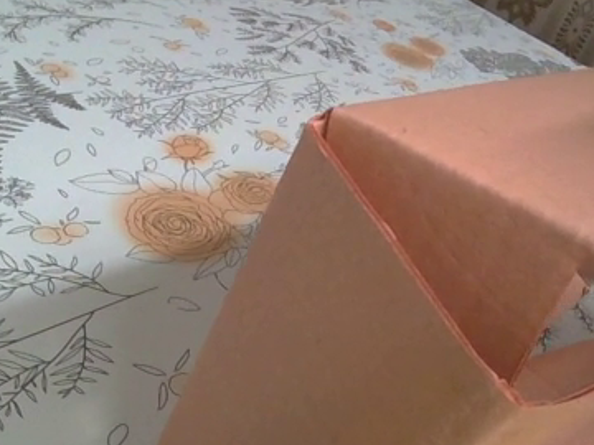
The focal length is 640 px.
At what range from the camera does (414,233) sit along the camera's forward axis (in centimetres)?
7.9

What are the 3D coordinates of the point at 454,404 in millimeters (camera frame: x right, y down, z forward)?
(17, 20, 68)

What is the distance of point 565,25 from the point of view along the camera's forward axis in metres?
0.665

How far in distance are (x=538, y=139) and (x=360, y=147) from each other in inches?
0.99

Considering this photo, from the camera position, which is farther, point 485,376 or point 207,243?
point 207,243

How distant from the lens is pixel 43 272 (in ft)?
0.689

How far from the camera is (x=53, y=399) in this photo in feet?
0.569

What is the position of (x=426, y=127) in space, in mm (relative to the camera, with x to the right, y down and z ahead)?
(17, -12, 86)

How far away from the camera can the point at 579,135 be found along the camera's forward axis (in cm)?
9.2

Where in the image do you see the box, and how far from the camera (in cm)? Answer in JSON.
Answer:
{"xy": [363, 368], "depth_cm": 8.0}

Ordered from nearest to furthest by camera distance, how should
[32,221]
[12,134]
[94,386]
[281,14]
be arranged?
[94,386] → [32,221] → [12,134] → [281,14]

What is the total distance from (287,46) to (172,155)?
167mm

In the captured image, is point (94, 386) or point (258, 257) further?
point (94, 386)

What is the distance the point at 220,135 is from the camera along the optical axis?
0.310 meters

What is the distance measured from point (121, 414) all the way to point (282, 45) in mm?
301

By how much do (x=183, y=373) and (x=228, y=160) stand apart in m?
0.125

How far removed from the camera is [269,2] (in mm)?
484

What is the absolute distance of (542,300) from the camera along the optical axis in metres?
0.067
